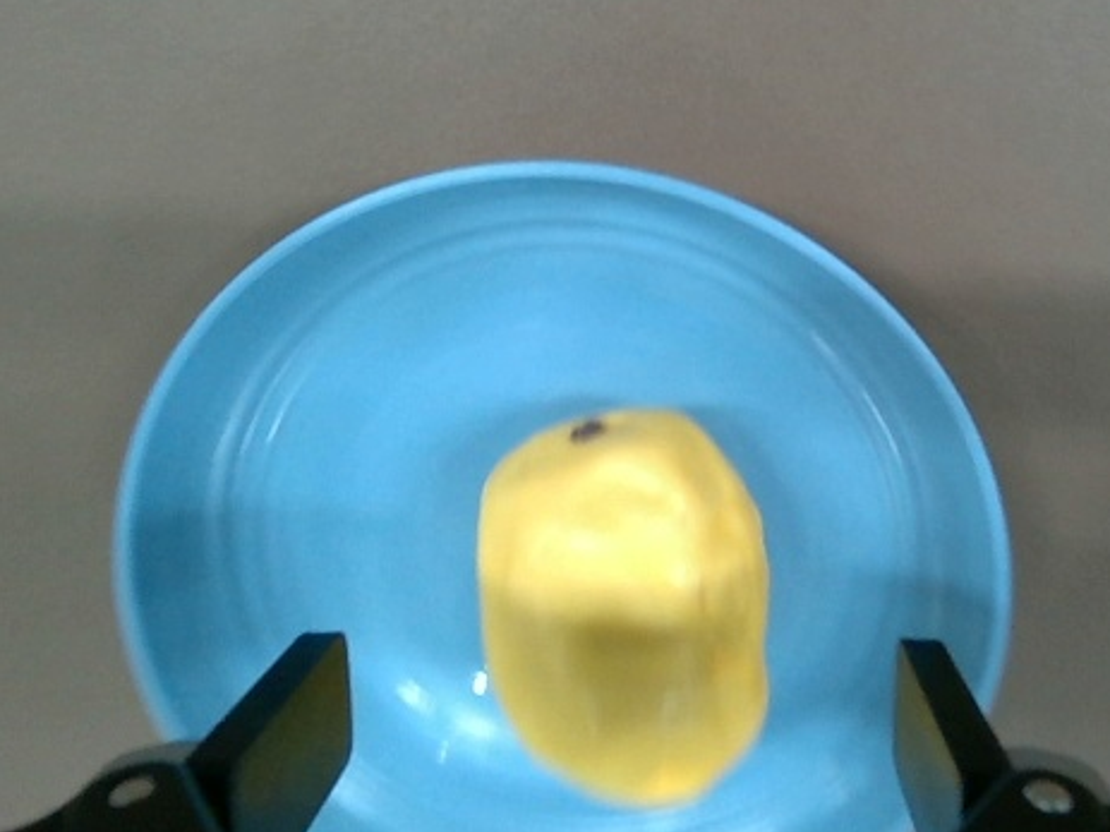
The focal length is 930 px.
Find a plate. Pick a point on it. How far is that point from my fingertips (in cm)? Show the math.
Where the fingertips would meet: at (630, 660), depth ≈ 16.4 cm
Plate: at (463, 308), depth ≈ 20.7 cm
Ahead = object depth - fingertip depth = 20.7 - 16.4 = 4.3 cm
Right of the fingertips ≈ -4.0 cm
Down from the fingertips ≈ -6.3 cm
Distance = √(ahead² + right² + down²) = √(4.3² + (-4.0)² + (-6.3)²) = 8.6 cm
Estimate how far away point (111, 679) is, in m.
0.24
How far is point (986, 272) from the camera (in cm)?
21.0
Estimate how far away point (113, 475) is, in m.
0.23
